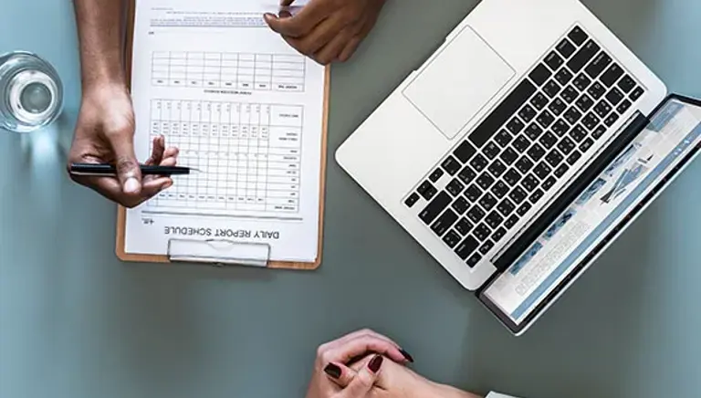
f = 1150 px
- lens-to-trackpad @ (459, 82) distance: 4 ft
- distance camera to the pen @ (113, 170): 4 ft
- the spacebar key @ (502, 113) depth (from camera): 4 ft
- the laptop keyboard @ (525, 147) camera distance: 4 ft
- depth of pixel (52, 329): 4 ft
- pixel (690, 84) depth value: 4 ft
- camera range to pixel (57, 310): 4 ft
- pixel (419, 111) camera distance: 4 ft
